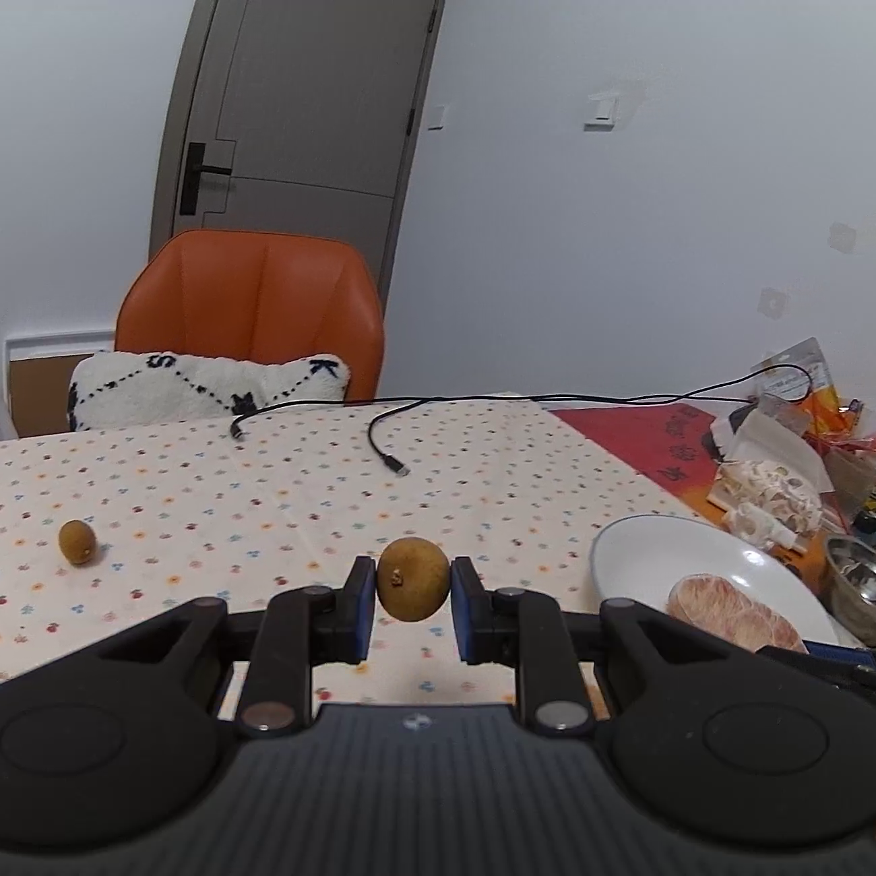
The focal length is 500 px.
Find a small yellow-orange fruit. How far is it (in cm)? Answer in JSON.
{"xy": [414, 570], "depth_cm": 14.4}
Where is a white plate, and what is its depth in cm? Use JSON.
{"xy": [639, 558], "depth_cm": 34.2}
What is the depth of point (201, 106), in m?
1.188
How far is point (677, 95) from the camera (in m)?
0.803
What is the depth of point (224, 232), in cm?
85.0
